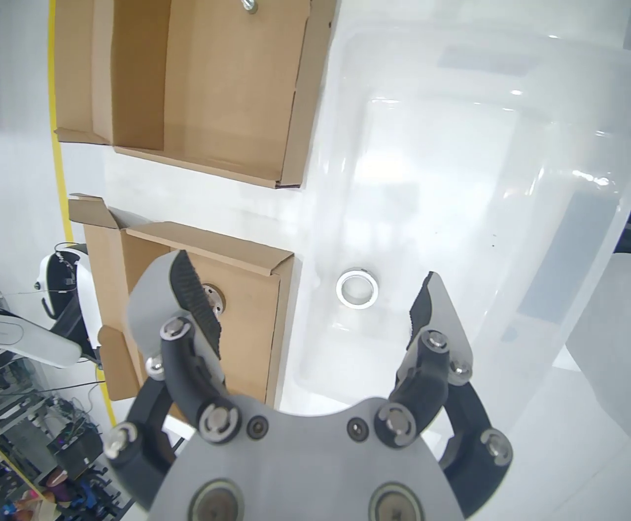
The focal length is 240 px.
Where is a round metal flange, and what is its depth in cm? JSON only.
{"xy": [365, 295], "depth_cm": 29.0}
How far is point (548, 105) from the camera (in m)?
0.188
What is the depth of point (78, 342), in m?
1.208
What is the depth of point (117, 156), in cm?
34.1
